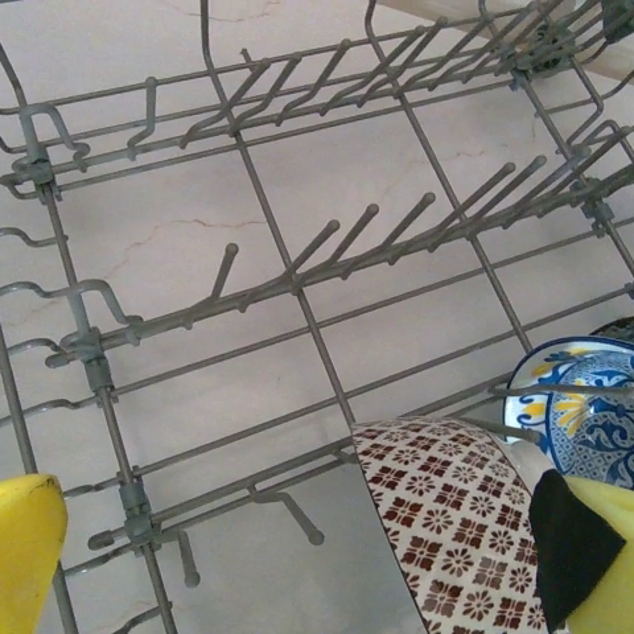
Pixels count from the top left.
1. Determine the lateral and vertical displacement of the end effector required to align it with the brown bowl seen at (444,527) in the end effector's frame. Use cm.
right: 4.5cm, then down: 5.9cm
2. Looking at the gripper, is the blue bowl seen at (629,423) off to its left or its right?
right
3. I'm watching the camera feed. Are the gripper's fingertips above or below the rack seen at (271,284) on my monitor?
below
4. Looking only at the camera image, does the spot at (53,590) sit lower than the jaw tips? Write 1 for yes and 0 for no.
1
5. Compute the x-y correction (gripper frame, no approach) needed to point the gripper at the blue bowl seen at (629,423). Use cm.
right: 16.3cm, then down: 9.0cm
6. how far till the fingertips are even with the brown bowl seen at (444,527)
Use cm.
4.6cm
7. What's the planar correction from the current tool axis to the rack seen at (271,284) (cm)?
left: 1.6cm, then down: 3.2cm
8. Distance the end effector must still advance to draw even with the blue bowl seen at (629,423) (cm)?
13.7cm
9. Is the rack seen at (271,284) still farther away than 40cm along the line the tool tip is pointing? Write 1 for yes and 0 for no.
0
